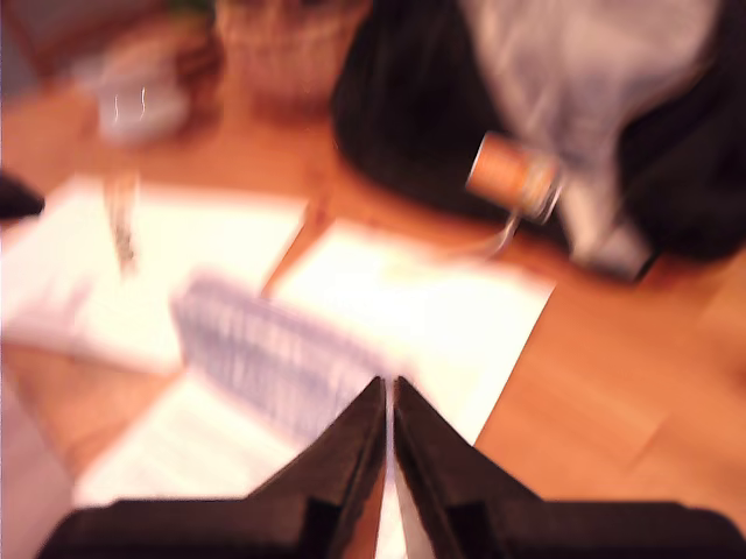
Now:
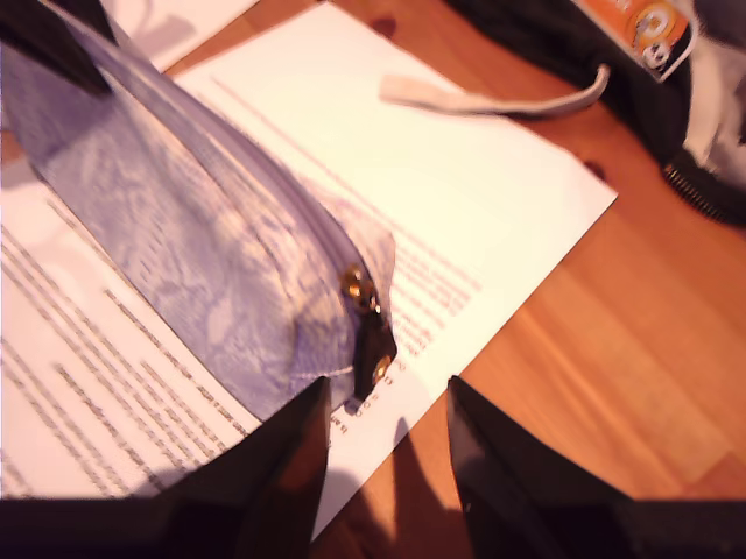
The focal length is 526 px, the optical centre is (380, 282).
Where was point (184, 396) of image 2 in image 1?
hidden
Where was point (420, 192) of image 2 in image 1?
[427, 318]
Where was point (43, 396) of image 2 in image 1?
hidden
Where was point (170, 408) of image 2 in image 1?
hidden
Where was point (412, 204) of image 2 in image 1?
[425, 326]
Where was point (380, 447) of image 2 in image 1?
hidden
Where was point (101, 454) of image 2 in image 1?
hidden
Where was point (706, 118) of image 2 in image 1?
[588, 221]
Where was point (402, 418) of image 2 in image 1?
hidden
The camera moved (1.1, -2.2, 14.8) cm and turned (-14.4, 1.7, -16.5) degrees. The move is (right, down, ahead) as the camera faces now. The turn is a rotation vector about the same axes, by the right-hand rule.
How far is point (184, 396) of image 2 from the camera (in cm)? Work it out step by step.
Same point in image 1: hidden, so can't triangulate
Depth ≈ 19.1 cm
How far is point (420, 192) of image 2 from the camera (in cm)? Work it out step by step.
Same point in image 1: (427, 318)
Lens distortion: small
Without the rotation = (427, 318) rotated by (14.4, -1.7, 16.5) degrees = (419, 196)
Disparity in y = 196 - 192 = 4 px, too small to triangulate
Depth ≈ 25.4 cm
